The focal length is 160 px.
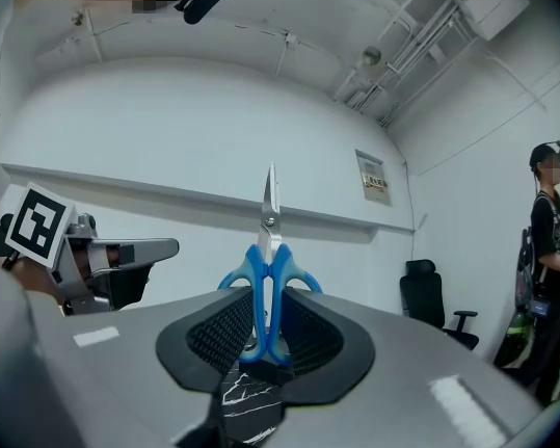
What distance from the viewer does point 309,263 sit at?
3.553 feet

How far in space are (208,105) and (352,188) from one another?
1.30 m

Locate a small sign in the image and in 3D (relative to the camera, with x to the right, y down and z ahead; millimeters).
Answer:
(376, 177), at (971, -452, 1402)

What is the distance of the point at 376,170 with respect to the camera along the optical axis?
142.8 centimetres

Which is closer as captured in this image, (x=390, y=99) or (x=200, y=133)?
(x=200, y=133)

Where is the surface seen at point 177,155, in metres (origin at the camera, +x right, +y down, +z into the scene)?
(-0.613, -0.404, 0.772)

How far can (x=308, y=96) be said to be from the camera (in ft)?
4.41

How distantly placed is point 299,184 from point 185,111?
0.98 meters

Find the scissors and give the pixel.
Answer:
(267, 282)

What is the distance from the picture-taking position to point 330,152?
47.57 inches

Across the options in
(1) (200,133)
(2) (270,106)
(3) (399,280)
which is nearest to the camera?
(1) (200,133)

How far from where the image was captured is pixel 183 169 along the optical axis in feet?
2.53

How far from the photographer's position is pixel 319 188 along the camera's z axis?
1.07 m

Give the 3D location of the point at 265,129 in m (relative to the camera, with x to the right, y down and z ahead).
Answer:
(-0.101, -0.698, 1.036)

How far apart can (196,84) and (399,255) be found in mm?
2386

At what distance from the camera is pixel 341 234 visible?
123.6cm

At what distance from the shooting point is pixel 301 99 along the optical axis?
1.29 metres

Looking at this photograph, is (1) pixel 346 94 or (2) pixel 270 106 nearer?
(2) pixel 270 106

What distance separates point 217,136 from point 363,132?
1553 mm
